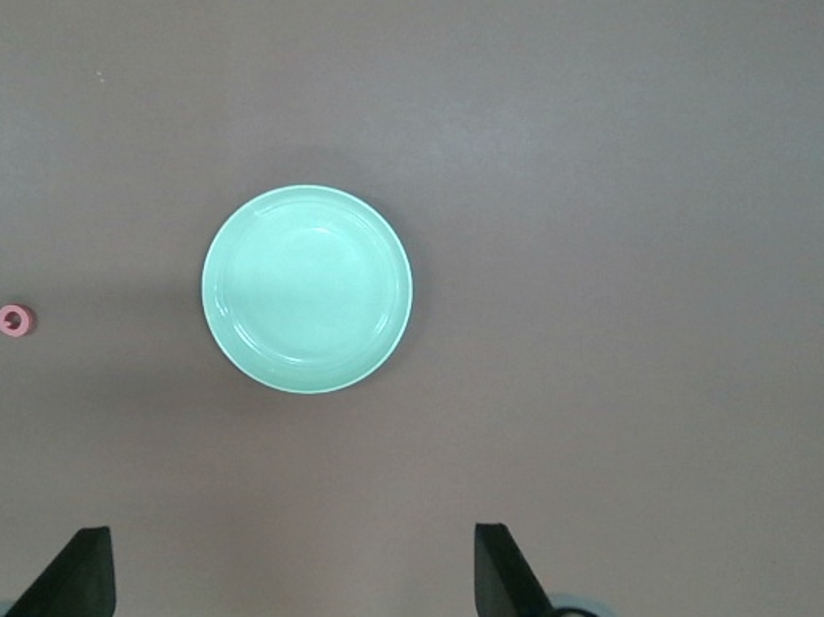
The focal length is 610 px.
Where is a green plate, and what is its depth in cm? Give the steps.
Position in the image: (307, 271)
Endpoints: (203, 289), (412, 289)
Size in the image = 412 − 203 = 209 px
Physical size ≈ 19.7 cm
Distance from the camera = focal length × physical size / size in the image = 610 × 19.7 / 209 = 57.5 cm
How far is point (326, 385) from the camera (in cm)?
59.5
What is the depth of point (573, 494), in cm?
62.8
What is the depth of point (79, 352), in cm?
62.0
